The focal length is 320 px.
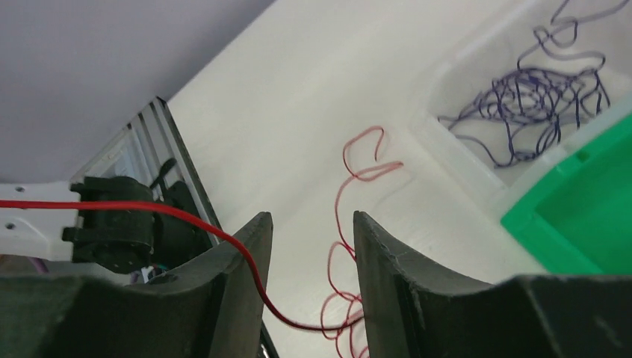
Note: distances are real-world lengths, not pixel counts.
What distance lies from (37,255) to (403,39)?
44.3cm

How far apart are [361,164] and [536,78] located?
0.19 m

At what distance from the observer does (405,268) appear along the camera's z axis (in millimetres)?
81

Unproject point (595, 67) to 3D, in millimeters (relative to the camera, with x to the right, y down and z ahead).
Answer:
(252, -100, 290)

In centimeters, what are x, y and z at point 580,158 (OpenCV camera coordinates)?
(17.2, -1.4, 20.8)

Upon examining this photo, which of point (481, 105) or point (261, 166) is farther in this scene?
point (261, 166)

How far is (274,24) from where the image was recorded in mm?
517

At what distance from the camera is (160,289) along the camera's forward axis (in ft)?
0.19

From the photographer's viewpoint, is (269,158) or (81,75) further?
(81,75)

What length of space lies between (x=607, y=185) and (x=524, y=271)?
9.4cm

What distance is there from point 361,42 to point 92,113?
47.4 cm

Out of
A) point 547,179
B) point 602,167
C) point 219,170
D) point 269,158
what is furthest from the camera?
point 219,170

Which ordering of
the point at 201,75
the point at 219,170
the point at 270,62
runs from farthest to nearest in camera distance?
the point at 201,75 → the point at 270,62 → the point at 219,170

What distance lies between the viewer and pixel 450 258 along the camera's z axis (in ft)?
0.95

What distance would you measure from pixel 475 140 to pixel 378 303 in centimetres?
27.8

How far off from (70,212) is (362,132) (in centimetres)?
30.1

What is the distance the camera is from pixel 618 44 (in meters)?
0.27

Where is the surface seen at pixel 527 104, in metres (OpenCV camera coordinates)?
(0.198, -0.070, 0.302)

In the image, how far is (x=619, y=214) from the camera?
9.76 inches

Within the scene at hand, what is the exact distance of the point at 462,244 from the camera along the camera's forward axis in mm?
290

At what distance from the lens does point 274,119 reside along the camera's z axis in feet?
1.45

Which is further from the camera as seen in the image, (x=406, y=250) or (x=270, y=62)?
(x=270, y=62)

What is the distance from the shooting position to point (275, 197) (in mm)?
397
